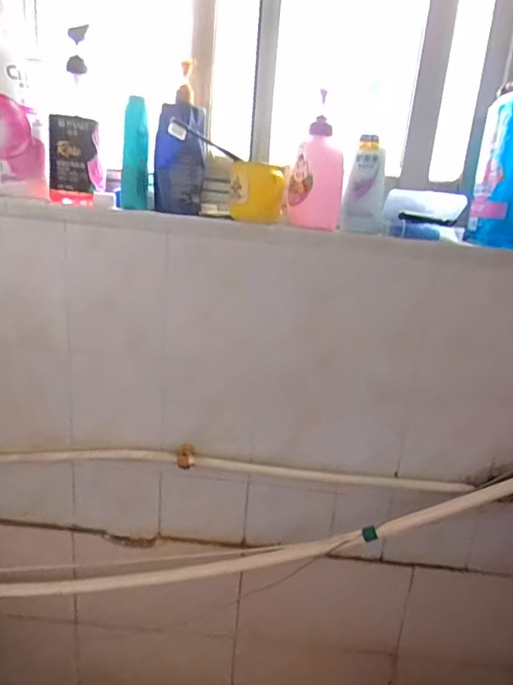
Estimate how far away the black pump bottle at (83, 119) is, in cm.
72.6
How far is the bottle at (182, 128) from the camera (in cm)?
74.0
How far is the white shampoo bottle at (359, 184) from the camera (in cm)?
74.4
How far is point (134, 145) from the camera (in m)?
0.725
